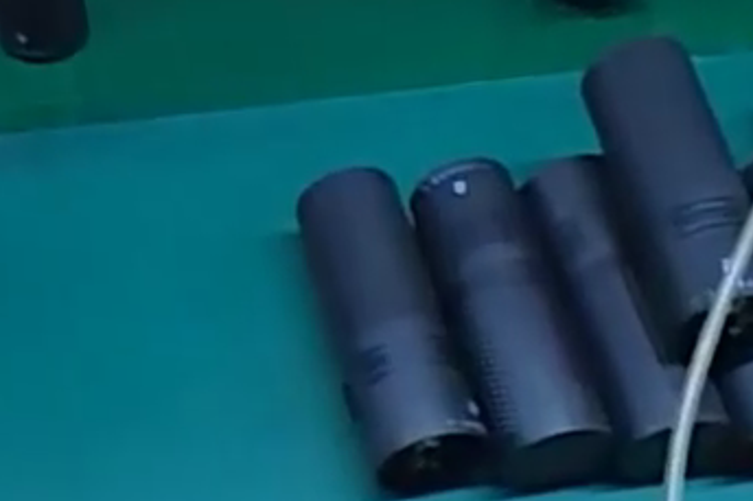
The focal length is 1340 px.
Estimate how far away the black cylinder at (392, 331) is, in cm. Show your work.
Edges: (328, 174), (441, 489)
True size ≈ 16.4 cm
Size in pixels = √((441 - 328)² + (489 - 174)²) = 335 px
Distance = focal length · true size / size in pixels = 1340 · 16.4 / 335 = 65.6 cm
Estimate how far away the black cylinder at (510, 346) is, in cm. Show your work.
Edges: (455, 163), (565, 487)
True size ≈ 16.4 cm
Size in pixels = √((565 - 455)² + (487 - 163)²) = 342 px
Distance = focal length · true size / size in pixels = 1340 · 16.4 / 342 = 64.3 cm
